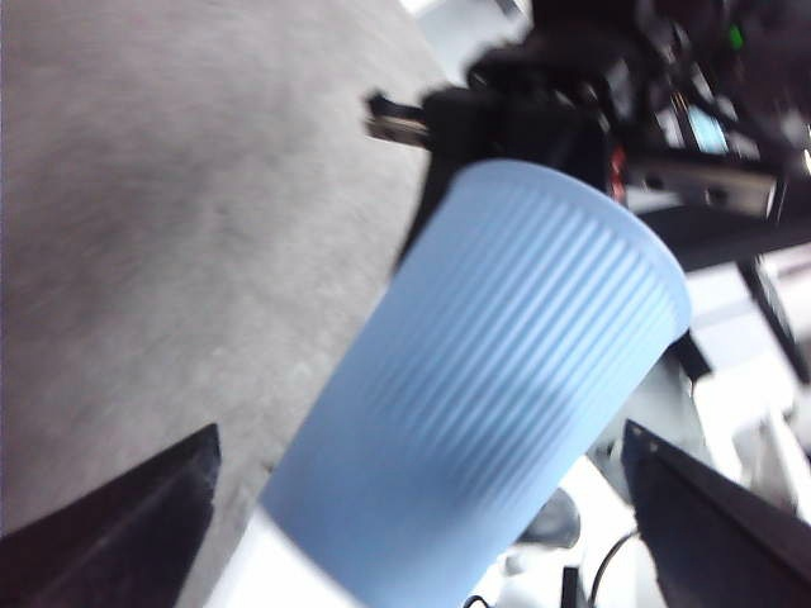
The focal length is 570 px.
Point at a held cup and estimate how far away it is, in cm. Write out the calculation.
Pixel: (494, 394)
Opposite edges: (317, 565), (613, 202)
Span in the image = √((613 - 317)² + (565 - 202)²) = 468 px
True span ≈ 10.2 cm
Depth = focal length × true span / span in the image = 570 × 10.2 / 468 = 12.4 cm
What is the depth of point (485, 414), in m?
0.125
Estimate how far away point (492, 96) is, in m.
0.188
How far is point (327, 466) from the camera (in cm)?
13.0
